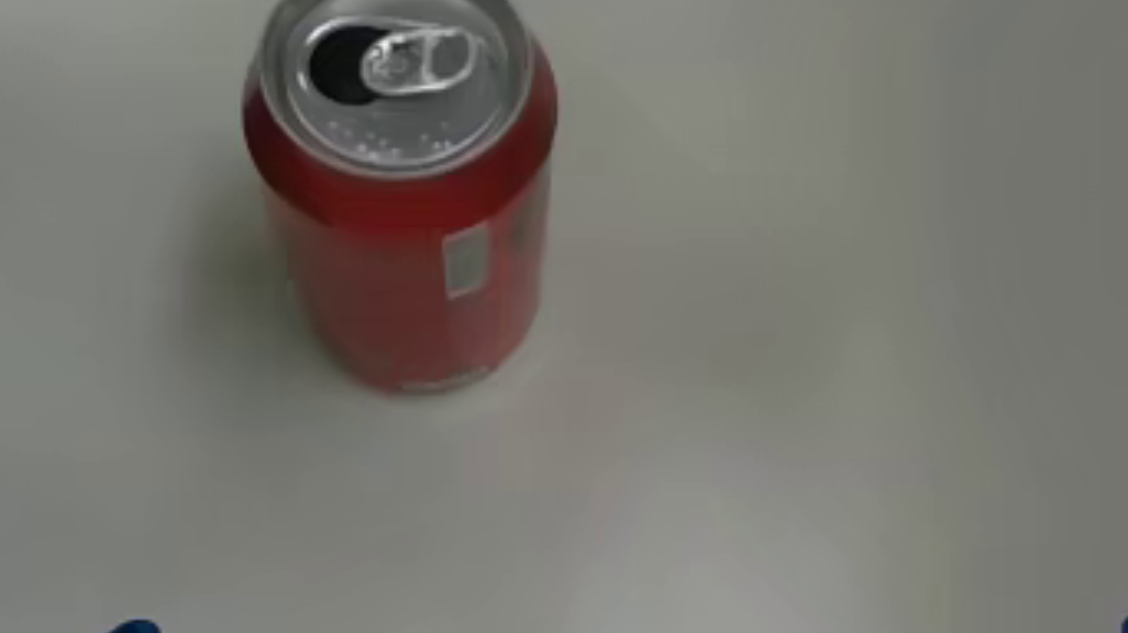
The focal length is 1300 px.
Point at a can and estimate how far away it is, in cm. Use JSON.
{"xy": [400, 153], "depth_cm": 25.7}
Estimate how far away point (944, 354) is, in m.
0.390
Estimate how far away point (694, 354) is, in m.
0.380
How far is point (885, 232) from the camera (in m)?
0.404
